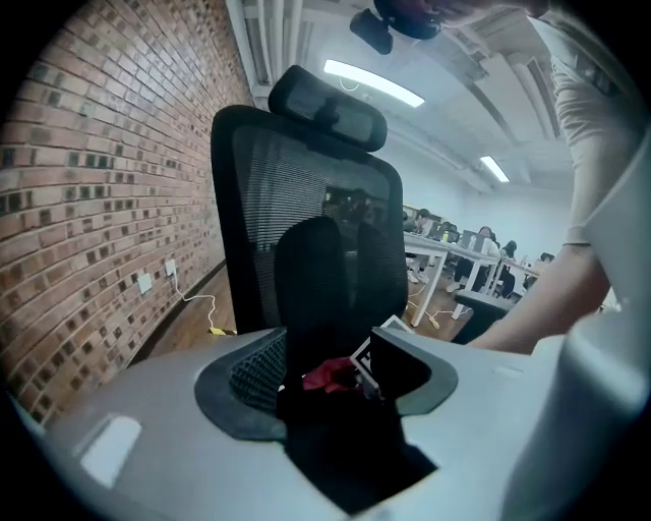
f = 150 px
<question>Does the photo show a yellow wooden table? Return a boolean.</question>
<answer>False</answer>
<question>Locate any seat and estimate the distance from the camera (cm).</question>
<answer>(315,275), 26.1 centimetres</answer>
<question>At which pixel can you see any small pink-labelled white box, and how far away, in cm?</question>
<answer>I can't see the small pink-labelled white box here.</answer>
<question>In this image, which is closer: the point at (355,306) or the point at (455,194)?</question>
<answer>The point at (355,306) is nearer the lens.</answer>
